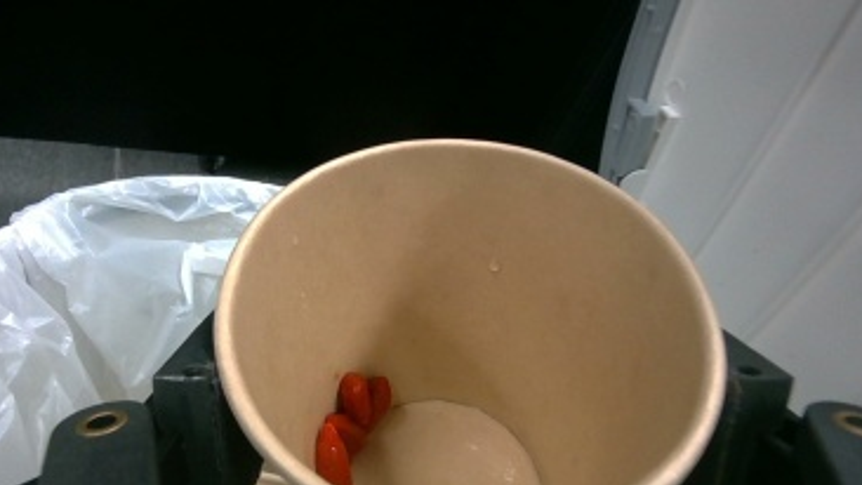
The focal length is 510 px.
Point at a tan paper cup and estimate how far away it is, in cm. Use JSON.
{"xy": [469, 293], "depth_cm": 12.7}
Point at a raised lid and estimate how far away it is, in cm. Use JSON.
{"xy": [799, 177], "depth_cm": 13.2}
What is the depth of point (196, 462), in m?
0.072
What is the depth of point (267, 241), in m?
0.082
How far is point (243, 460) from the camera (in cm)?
7.6
